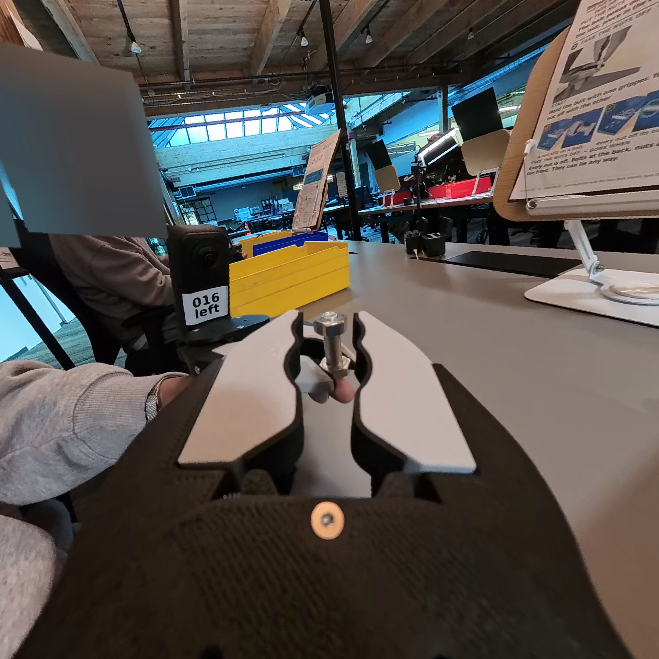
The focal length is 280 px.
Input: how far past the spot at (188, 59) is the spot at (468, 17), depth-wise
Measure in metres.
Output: 0.817 m.
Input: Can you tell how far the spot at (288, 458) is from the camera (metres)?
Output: 0.073 m.
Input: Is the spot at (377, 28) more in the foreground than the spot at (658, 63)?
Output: No.
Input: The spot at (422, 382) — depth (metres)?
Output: 0.087 m.
